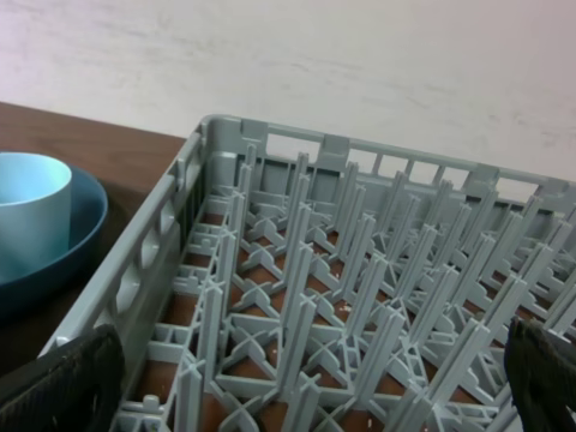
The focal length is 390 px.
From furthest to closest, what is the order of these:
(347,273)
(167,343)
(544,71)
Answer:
1. (544,71)
2. (347,273)
3. (167,343)

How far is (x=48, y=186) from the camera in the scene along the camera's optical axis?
1.013 feet

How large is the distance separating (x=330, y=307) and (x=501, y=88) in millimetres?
437

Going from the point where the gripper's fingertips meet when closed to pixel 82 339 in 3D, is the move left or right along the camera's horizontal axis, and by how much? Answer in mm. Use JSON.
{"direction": "left", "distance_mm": 49}

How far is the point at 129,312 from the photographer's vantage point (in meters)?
0.233

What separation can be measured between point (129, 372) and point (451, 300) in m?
0.278

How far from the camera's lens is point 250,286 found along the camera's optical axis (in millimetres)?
329

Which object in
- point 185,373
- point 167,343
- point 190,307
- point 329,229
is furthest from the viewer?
point 329,229

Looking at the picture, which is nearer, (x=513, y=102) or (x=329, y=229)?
(x=329, y=229)

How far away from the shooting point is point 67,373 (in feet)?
0.260

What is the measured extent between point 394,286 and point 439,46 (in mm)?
353

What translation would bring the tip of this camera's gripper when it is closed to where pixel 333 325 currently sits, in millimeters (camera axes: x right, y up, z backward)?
(33, -55, -223)

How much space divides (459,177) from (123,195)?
15.70 inches

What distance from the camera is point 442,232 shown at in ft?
1.546

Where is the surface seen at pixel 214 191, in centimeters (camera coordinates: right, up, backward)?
(-8.5, 2.9, -45.6)

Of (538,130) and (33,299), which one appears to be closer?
(33,299)

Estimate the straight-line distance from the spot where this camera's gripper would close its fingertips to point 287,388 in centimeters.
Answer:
17.9

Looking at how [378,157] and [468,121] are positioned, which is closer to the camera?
[378,157]

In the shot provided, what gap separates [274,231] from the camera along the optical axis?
1.329 ft

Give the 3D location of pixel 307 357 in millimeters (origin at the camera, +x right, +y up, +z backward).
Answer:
(15, -104, -287)

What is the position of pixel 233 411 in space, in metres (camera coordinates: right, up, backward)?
(-0.033, -0.118, -0.237)

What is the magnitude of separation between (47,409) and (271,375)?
0.684 feet

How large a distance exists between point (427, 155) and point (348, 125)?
0.166 metres

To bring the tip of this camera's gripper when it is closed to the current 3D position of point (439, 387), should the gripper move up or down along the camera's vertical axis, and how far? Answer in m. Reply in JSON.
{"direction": "down", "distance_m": 0.081}

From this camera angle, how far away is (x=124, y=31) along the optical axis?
0.546 meters

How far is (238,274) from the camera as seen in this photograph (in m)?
0.357

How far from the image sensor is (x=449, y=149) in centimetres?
59.4
